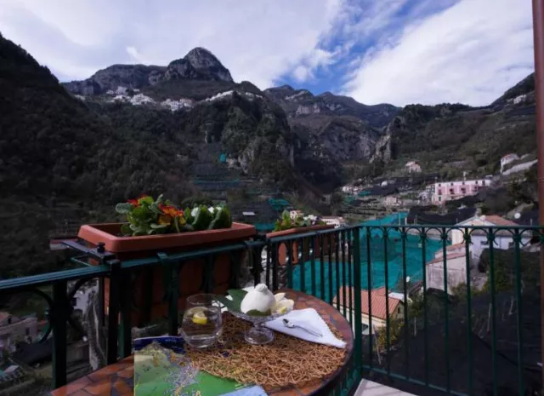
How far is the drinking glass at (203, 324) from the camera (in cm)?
74.3
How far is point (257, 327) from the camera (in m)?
0.787
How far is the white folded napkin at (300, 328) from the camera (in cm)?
82.9
